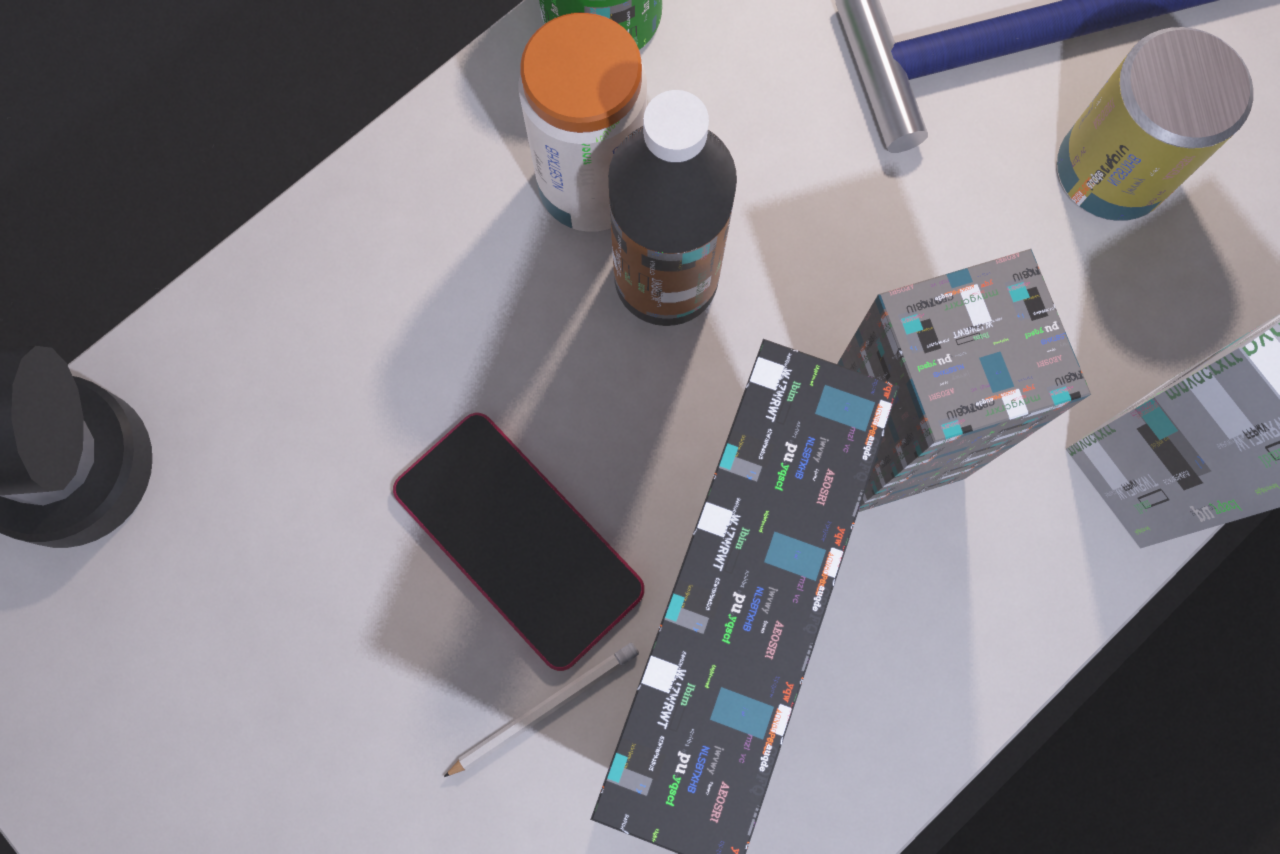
1. Estimate depth: the jar at (580,112). No need to be exact. Reply in plain English.
It's 603 mm away.
2. Less than 500 mm between the lens and the phone at (519,541)?
No.
3. How far off is the surface at (1216,551) from whoever took this picture? No need to be exact. Reply in plain English.
1567 mm, roughly.
4. am i right that the box at (963,372) is further from camera than the pencil at (544,709)
No.
